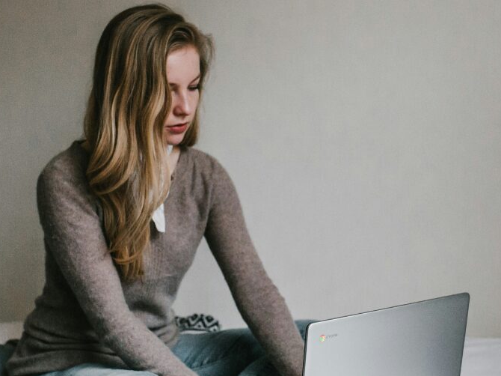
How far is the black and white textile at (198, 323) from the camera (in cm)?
183.8
